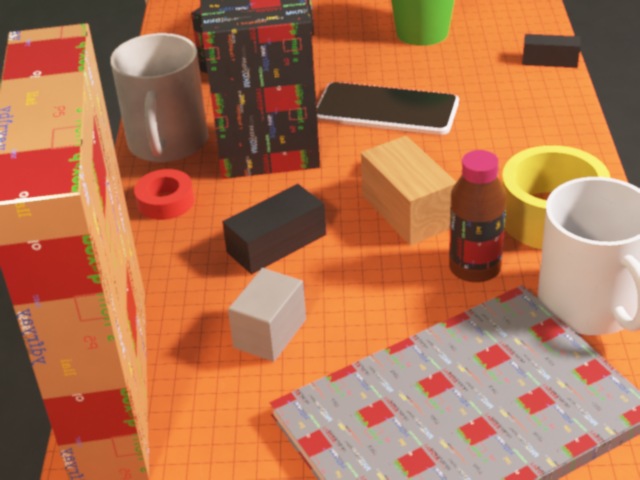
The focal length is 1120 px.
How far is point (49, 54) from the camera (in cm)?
79.1
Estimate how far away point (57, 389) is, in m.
0.766
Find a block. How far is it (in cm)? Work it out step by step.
Location: (267, 314)
Endpoints: (240, 349), (294, 278)
Size in pixels = sqrt((294 - 240)**2 + (349 - 278)**2) = 89 px
Actual size ~ 7.4 cm
Depth = focal length * actual size / size in pixels = 1120 * 7.4 / 89 = 93.1 cm
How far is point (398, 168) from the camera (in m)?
1.034
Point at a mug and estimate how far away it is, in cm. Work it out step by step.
Location: (160, 101)
Endpoints: (150, 34), (168, 160)
Size in pixels = sqrt((168 - 150)**2 + (160 - 34)**2) = 127 px
Actual size ~ 13.1 cm
Depth = focal length * actual size / size in pixels = 1120 * 13.1 / 127 = 115.5 cm
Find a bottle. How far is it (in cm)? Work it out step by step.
Location: (477, 219)
Endpoints: (450, 214), (504, 218)
Size in pixels = sqrt((504 - 450)**2 + (218 - 214)**2) = 54 px
Actual size ~ 4.6 cm
Depth = focal length * actual size / size in pixels = 1120 * 4.6 / 54 = 95.4 cm
